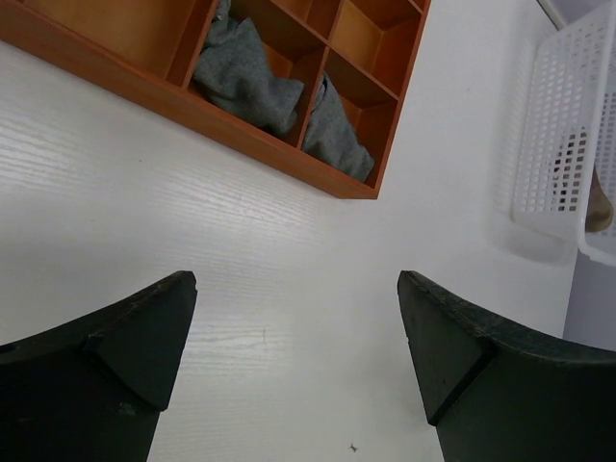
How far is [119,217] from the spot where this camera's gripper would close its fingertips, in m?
0.154

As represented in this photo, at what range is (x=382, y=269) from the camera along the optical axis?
1.308 feet

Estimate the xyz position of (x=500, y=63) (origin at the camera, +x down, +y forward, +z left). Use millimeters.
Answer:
(-235, 505, -258)

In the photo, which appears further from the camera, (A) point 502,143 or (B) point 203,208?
(A) point 502,143

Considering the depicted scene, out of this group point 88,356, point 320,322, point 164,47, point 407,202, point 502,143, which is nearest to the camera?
point 88,356

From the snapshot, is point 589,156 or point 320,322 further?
point 589,156

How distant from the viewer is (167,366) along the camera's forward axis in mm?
120

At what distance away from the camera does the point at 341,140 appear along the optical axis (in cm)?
31.0

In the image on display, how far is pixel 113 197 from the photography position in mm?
240

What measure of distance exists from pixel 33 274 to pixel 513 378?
0.821ft

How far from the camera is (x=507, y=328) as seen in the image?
3.40 inches

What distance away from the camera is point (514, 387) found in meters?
0.066

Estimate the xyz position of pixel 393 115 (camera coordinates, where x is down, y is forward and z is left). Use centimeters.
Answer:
(-10.3, 32.3, -7.1)

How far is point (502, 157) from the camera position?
0.529 m

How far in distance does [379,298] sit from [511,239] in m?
0.290

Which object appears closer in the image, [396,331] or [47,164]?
[47,164]

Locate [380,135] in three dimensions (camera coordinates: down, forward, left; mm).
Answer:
(-88, 327, -61)

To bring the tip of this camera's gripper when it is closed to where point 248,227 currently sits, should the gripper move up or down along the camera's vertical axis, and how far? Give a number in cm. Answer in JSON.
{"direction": "up", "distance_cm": 2.3}

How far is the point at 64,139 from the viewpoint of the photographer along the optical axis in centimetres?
22.2

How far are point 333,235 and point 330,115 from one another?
0.111 metres

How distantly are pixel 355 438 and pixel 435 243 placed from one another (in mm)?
235

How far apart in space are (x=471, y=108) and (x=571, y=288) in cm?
50.0

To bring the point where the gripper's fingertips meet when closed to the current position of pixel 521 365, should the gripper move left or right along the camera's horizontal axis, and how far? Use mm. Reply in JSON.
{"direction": "right", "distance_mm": 42}

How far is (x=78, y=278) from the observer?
0.232 metres

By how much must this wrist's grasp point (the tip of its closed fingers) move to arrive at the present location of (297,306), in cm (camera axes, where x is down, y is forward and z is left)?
(4.6, 18.7, 0.6)

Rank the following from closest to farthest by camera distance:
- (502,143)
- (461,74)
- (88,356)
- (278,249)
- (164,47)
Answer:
(88,356) → (164,47) → (278,249) → (461,74) → (502,143)

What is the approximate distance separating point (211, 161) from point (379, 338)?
0.256 metres
